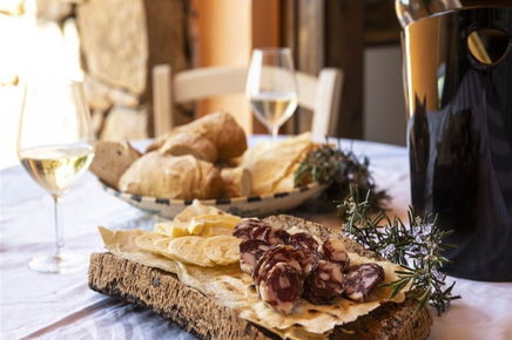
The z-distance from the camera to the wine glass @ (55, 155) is 108.3 centimetres.
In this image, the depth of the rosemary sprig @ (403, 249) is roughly 94.1 centimetres.
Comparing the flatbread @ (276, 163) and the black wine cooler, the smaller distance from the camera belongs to the black wine cooler.
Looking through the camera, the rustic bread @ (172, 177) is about 116.7 centimetres away.
